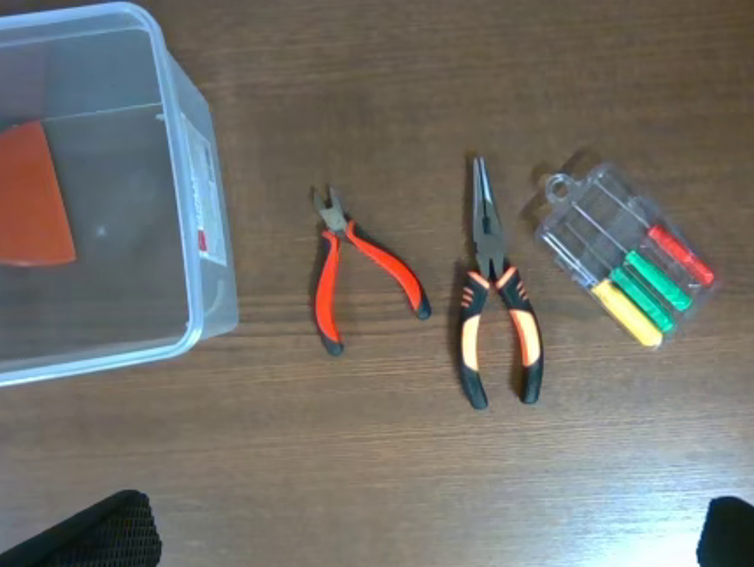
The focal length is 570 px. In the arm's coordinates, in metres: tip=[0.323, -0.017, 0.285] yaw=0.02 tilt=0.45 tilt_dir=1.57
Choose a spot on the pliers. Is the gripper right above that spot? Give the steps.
Pliers: pixel (497, 272)
Where the gripper would land: (424, 375)
Offset right in the image ~ 0.048 m
Offset up in the image ~ 0.070 m
Image right, in the arm's axes = (cos(yaw), sin(yaw)) = (cos(0.02), sin(0.02)) = (1.000, 0.020)
Image up, in the arm's axes = (-sin(yaw), cos(yaw)) = (-0.020, 1.000)
Move = offset right * image right + offset up * image up = 0.048 * (1.000, 0.020) + 0.070 * (-0.020, 1.000) = (0.047, 0.071) m
Goal = tip + move = (0.323, -0.017) + (0.047, 0.071) = (0.370, 0.054) m
Distance to move = sqrt(0.047**2 + 0.071**2) = 0.085 m
Lined up (within 0.02 m)? 0.085 >= 0.02, so no
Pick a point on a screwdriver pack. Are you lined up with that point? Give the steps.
Screwdriver pack: pixel (618, 246)
Where the gripper would land: (424, 375)
Offset right in the image ~ 0.132 m
Offset up in the image ~ 0.089 m
Image right, in the arm's axes = (cos(yaw), sin(yaw)) = (cos(0.02), sin(0.02)) = (1.000, 0.020)
Image up, in the arm's axes = (-sin(yaw), cos(yaw)) = (-0.020, 1.000)
Move = offset right * image right + offset up * image up = 0.132 * (1.000, 0.020) + 0.089 * (-0.020, 1.000) = (0.130, 0.092) m
Goal = tip + move = (0.323, -0.017) + (0.130, 0.092) = (0.453, 0.075) m
Distance to move = sqrt(0.130**2 + 0.092**2) = 0.159 m
Lined up (within 0.02 m)? 0.159 >= 0.02, so no
